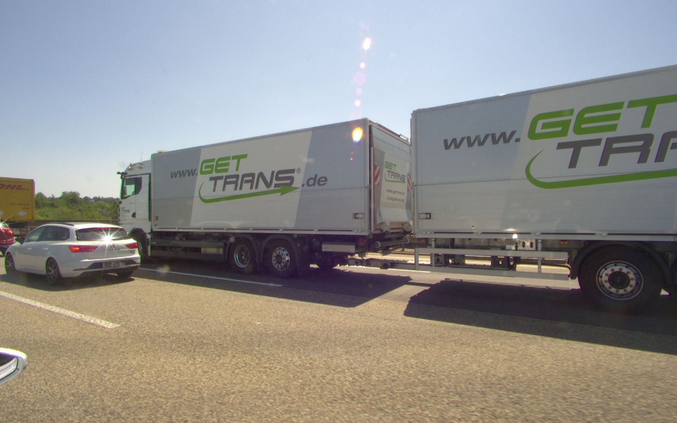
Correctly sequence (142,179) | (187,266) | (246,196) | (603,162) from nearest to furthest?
(603,162) → (246,196) → (187,266) → (142,179)

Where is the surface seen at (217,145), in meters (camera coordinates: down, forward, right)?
(-1.86, 10.35, -3.52)

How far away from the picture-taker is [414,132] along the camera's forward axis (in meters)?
6.91

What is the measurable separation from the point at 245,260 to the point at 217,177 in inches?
96.8

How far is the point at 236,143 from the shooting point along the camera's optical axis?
994 cm

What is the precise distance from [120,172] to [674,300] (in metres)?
15.9

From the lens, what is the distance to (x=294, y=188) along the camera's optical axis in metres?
8.87

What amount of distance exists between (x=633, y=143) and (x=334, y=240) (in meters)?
6.14

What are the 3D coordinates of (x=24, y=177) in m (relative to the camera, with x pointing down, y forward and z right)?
(-2.12, 23.13, -20.36)

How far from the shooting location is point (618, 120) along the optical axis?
5503mm

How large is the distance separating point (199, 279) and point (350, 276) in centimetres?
390

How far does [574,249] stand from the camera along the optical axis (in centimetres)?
618

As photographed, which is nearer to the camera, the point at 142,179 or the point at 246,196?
the point at 246,196

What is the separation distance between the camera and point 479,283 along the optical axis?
849 cm

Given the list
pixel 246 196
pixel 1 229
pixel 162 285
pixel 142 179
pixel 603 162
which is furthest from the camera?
pixel 1 229

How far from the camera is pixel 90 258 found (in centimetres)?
813

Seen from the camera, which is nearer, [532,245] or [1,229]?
[532,245]

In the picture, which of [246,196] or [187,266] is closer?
[246,196]

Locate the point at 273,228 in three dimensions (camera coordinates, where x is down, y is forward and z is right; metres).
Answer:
(0.43, 9.17, -1.68)

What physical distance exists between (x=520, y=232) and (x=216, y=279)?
7.06 metres

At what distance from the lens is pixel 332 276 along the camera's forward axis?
935 centimetres

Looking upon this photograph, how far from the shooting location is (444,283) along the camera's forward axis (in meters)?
8.43

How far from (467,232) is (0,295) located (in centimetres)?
925
